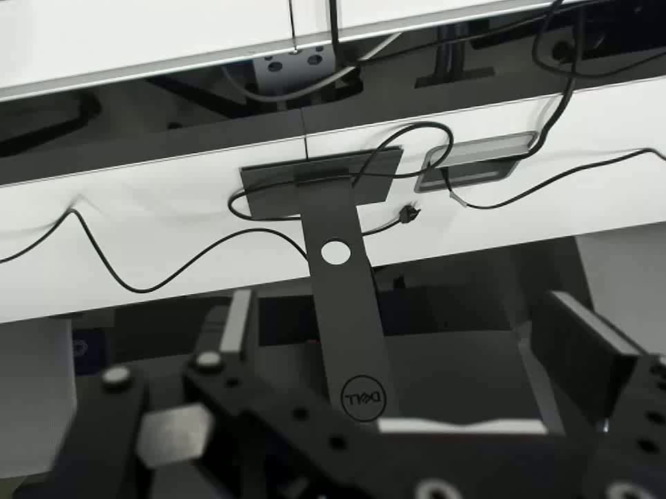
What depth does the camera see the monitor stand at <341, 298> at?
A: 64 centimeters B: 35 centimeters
A
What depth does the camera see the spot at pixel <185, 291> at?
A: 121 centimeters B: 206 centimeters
A
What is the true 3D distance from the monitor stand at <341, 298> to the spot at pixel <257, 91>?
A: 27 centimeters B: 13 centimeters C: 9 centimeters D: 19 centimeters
A
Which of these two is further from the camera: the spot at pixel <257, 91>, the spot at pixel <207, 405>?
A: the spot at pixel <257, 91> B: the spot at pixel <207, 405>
A
